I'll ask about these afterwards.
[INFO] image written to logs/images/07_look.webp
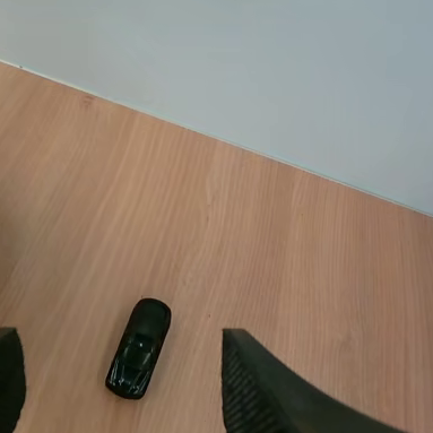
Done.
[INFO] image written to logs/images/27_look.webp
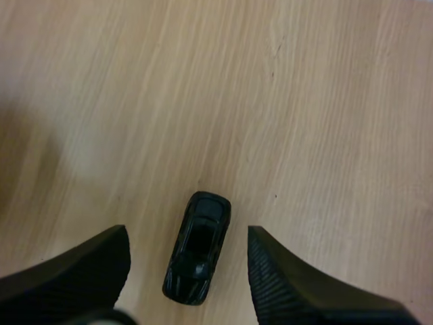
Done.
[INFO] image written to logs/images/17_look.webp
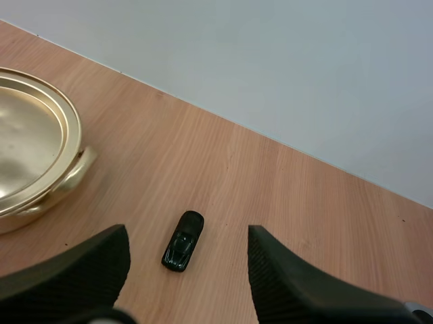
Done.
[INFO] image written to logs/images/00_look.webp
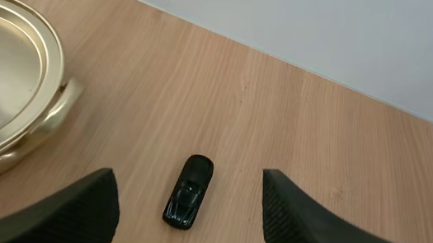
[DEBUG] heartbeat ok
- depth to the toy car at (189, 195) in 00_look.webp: 11 inches.
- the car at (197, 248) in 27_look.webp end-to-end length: 3 inches.
